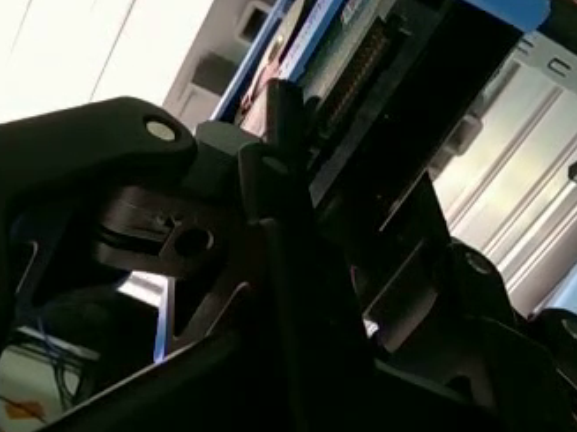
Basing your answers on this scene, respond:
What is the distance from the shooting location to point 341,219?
0.467ft

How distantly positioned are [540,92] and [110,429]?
500 millimetres

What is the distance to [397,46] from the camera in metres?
0.129

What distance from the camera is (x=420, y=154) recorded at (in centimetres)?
13.6

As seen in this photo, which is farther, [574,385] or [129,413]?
[574,385]

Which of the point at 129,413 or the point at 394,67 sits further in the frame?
the point at 394,67

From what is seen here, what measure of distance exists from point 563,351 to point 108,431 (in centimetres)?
8.1

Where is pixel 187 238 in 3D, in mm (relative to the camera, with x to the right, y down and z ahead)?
(-16, 4, 113)

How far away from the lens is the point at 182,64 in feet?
1.622

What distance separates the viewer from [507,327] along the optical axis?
10.5 centimetres

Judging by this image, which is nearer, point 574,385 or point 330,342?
point 330,342

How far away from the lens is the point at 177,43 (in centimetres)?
49.2

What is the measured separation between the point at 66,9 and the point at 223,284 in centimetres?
43.1

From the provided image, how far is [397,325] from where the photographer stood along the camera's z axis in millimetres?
126

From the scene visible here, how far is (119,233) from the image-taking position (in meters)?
0.106

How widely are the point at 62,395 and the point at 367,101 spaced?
161.6 cm

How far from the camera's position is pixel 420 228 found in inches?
5.35

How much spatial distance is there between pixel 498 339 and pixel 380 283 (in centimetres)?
3.7

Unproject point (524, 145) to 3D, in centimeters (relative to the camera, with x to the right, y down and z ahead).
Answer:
(18.1, -5.4, 53.4)

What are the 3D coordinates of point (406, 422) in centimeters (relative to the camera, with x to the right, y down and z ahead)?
(1.4, 2.4, 8.2)

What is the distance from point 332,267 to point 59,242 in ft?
0.128

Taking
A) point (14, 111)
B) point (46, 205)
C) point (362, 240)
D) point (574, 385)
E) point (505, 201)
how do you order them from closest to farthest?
point (46, 205), point (574, 385), point (362, 240), point (14, 111), point (505, 201)

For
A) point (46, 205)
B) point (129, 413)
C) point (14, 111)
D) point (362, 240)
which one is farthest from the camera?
point (14, 111)
